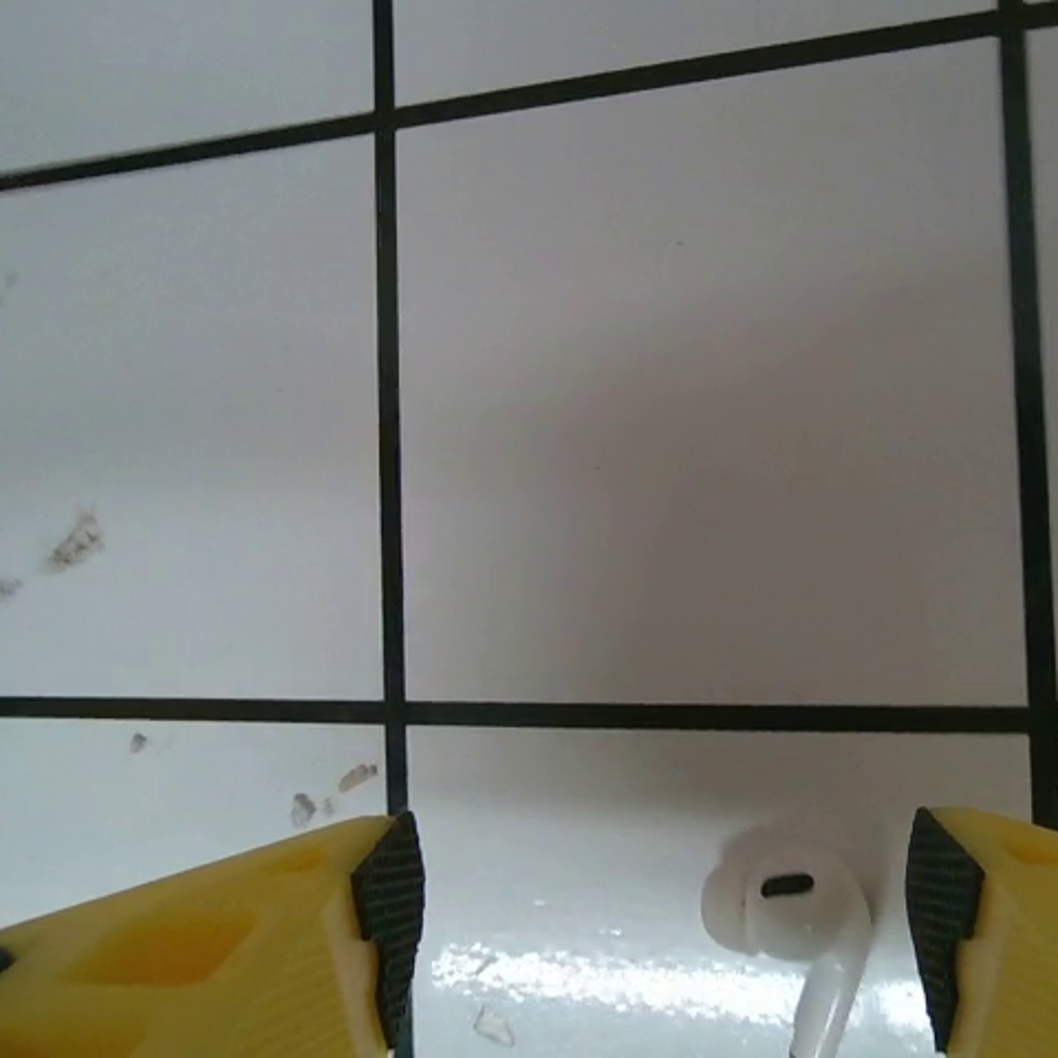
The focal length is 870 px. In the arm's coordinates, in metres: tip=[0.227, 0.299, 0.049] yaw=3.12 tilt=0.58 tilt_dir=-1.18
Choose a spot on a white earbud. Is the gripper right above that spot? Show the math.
White earbud: pixel (792, 904)
Where the gripper would land: (726, 780)
Error right in the image: about 0.010 m
Error up in the image: about -0.017 m
Image right, in the arm's axes = (cos(yaw), sin(yaw)) = (cos(3.12), sin(3.12)) = (-1.000, 0.022)
Image up, in the arm's axes = (-sin(yaw), cos(yaw)) = (-0.022, -1.000)
Move = error right * image right + error up * image up = 0.010 * (-1.000, 0.022) + (-0.017) * (-0.022, -1.000) = (-0.010, 0.017) m
Goal = tip + move = (0.227, 0.299) + (-0.010, 0.017) = (0.217, 0.316) m
Length of the move = sqrt((-0.010)^2 + 0.017^2) = 0.01972 m
Lined up (within 0.02 m)? 0.01972 < 0.02, so yes
